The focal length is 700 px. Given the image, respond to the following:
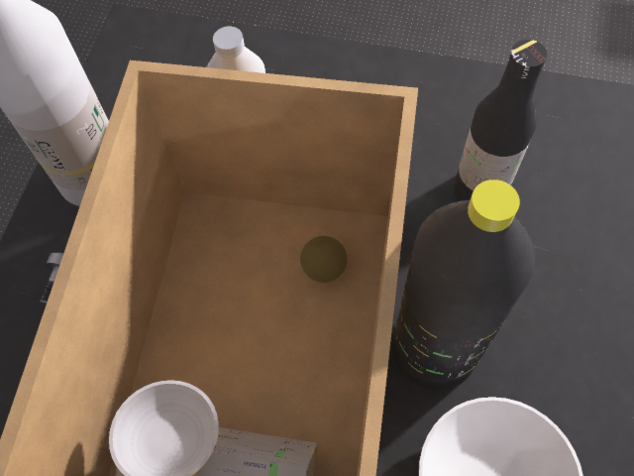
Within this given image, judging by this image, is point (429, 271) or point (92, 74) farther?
point (92, 74)

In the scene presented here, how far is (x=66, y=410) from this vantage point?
0.560 metres

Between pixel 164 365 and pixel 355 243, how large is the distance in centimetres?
24.5

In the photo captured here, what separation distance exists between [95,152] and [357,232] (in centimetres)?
29.8

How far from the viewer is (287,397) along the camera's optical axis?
707mm

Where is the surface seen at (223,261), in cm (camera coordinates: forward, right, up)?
(77.7, -10.4, -2.6)

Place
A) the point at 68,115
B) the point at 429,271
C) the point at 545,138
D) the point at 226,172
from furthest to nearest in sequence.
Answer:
the point at 545,138 > the point at 226,172 > the point at 68,115 > the point at 429,271

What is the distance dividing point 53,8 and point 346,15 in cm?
75.8

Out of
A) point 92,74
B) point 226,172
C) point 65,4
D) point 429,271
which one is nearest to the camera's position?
point 429,271

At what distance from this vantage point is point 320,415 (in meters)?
0.699

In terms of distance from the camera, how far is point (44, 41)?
609 millimetres

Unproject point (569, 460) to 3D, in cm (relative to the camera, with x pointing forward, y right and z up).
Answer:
(64.3, 22.9, -20.2)

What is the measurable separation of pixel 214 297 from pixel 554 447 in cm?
37.1

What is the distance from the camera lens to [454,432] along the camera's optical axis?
2.207 feet

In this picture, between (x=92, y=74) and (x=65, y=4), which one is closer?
(x=92, y=74)

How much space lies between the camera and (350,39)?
5.648ft

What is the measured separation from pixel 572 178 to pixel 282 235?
34.1 centimetres

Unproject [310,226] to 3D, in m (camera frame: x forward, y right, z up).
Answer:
(0.793, -0.007, 0.013)

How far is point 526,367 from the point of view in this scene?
2.357ft

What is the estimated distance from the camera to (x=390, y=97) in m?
0.606

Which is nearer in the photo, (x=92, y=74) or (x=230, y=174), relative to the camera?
(x=230, y=174)

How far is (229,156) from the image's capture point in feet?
2.398

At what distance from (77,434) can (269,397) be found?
0.644ft
